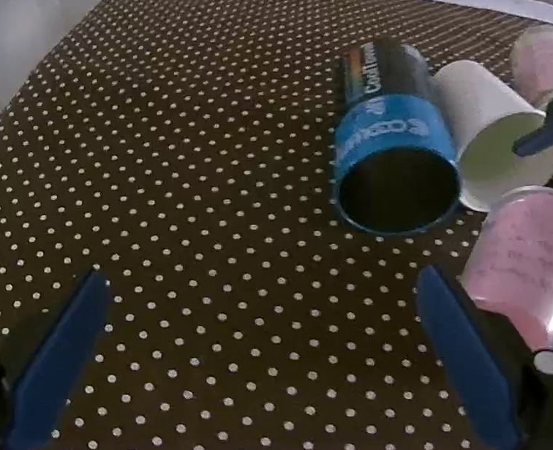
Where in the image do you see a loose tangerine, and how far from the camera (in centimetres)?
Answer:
not visible
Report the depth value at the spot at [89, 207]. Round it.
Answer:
24 centimeters
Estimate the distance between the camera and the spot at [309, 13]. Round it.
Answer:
43 centimeters
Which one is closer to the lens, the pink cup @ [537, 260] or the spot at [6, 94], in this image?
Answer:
the pink cup @ [537, 260]
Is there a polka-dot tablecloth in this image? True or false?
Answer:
true
